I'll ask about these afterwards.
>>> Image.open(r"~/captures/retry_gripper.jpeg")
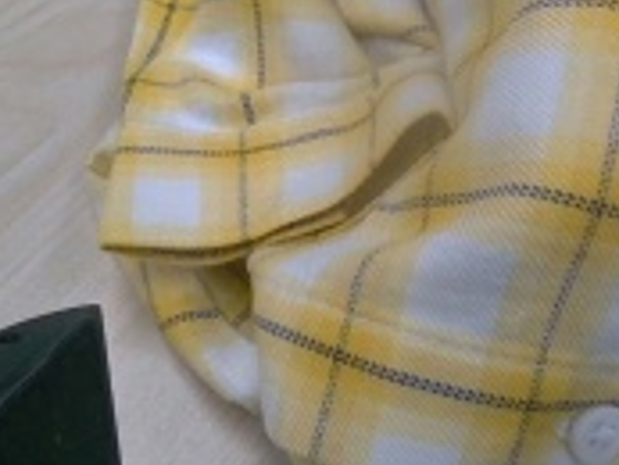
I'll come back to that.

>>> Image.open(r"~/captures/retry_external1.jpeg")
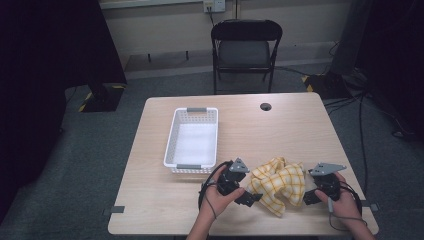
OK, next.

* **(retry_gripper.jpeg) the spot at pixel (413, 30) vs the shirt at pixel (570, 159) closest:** The shirt at pixel (570, 159)
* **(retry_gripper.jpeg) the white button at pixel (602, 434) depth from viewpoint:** 11.3 centimetres
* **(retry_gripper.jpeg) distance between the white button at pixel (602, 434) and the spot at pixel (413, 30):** 10.4 centimetres
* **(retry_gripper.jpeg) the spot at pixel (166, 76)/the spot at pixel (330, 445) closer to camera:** The spot at pixel (330, 445)
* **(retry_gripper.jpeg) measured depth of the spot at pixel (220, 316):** 15.8 centimetres
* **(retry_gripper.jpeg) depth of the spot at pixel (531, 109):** 10.4 centimetres
